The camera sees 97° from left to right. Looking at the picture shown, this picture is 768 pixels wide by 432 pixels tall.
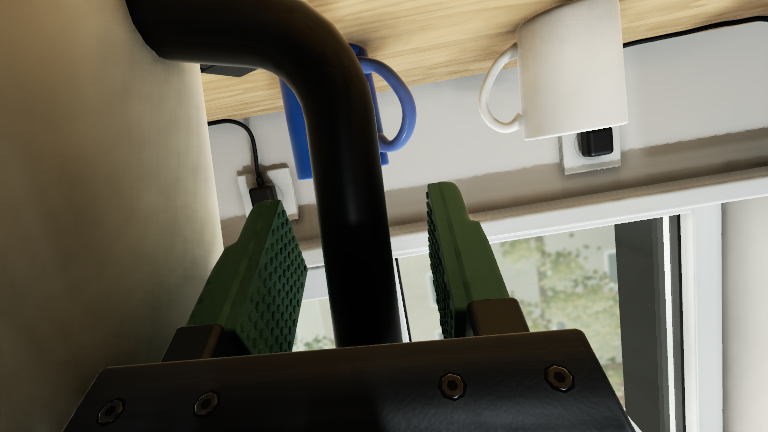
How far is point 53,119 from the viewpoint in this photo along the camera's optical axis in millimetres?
78

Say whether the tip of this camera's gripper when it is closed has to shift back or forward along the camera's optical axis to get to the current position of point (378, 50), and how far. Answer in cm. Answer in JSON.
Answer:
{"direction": "forward", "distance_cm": 16.0}

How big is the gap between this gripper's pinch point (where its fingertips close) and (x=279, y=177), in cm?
43.7

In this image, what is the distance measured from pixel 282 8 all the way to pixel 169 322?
0.097 meters

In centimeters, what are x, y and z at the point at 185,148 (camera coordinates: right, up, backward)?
(-6.6, 2.3, -11.4)

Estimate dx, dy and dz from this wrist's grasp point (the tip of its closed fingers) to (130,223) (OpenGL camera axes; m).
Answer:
(-0.061, 0.004, 0.038)

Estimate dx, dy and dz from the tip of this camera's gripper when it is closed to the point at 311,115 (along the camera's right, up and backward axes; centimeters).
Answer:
(-1.3, 3.5, 3.1)

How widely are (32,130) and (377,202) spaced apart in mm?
82

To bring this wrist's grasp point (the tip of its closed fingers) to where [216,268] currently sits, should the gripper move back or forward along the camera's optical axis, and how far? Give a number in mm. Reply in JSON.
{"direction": "back", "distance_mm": 35}

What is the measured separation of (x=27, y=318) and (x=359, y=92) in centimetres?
9.6

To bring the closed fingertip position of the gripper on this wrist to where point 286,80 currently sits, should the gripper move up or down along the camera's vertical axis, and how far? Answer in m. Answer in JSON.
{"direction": "up", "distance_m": 0.046}

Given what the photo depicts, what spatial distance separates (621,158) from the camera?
52.0 centimetres

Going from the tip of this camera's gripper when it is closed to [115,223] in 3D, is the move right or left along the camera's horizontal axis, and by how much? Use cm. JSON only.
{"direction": "left", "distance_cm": 6.2}

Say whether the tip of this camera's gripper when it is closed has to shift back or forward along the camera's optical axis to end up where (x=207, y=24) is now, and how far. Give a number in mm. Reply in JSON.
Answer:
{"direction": "back", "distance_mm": 37}

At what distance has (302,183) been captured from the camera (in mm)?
545

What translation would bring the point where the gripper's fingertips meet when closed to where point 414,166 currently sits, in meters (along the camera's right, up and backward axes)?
(0.056, 0.083, -0.403)

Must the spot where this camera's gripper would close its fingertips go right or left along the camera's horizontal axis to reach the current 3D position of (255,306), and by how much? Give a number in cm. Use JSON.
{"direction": "left", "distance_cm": 2.6}

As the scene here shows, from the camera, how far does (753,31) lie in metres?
0.484

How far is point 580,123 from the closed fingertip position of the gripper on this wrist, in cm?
22.0

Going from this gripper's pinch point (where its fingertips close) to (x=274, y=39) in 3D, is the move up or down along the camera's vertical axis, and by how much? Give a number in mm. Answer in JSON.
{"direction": "up", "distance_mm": 54}
